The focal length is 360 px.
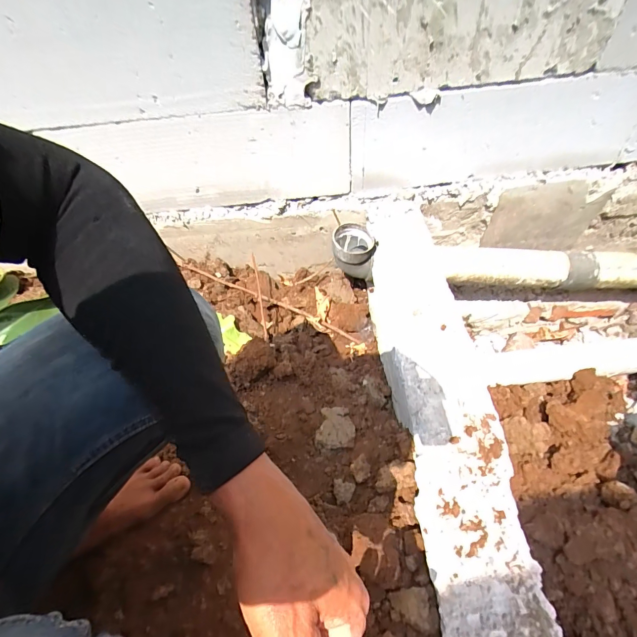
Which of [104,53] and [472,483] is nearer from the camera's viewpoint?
[472,483]

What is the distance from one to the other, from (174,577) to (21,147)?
54.9 centimetres

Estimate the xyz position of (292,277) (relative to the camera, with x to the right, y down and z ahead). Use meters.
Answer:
(-0.069, -0.107, 0.946)

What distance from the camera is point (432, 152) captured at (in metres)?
0.704

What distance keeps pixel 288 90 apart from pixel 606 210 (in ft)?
2.410

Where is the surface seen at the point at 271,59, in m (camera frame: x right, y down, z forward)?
(-0.074, -0.405, 0.570)

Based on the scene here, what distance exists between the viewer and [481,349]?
39.83 inches

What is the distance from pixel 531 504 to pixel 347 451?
1.127ft

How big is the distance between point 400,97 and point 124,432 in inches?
25.18

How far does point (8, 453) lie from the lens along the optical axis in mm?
281

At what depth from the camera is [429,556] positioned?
439 millimetres

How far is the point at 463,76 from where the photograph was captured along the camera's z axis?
0.594 m

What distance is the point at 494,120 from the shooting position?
66.7cm

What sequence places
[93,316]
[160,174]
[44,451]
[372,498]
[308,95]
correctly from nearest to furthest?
[93,316]
[44,451]
[372,498]
[308,95]
[160,174]

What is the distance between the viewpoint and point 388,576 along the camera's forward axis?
0.427 meters

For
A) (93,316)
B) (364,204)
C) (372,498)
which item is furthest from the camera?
(364,204)

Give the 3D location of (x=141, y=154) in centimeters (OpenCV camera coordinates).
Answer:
(-32.6, -30.2, 67.0)

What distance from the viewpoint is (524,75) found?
59.9cm

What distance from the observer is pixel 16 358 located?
29.4 centimetres

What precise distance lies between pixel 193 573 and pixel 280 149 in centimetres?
70.9

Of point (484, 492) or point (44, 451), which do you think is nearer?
point (44, 451)

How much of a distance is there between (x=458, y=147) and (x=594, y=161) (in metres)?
0.291

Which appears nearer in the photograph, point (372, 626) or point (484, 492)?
point (372, 626)
